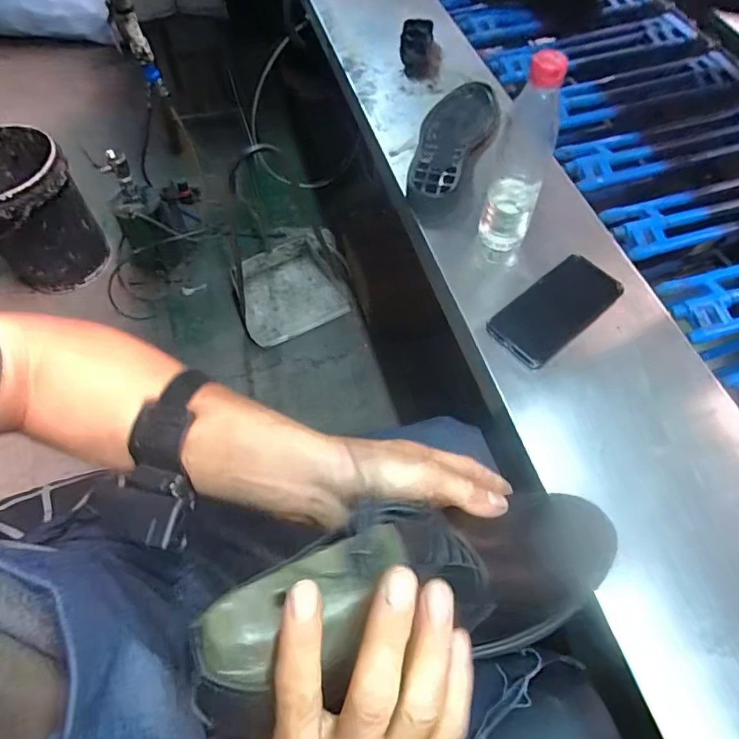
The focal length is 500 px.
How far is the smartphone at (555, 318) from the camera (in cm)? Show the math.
Opposite edges: (507, 350), (602, 269)
Physical size across the line of sight ≈ 14.6 cm
Apparent size = sqrt((602 - 507)^2 + (350 - 269)^2) = 125 px
Depth = focal length * physical size / apparent size = 500 * 14.6 / 125 = 58.4 cm
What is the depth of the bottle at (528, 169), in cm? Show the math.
Opposite edges: (557, 50), (487, 259)
Physical size across the line of sight ≈ 24.2 cm
Apparent size = sqrt((557 - 487)^2 + (259 - 50)^2) = 220 px
Depth = focal length * physical size / apparent size = 500 * 24.2 / 220 = 55.0 cm
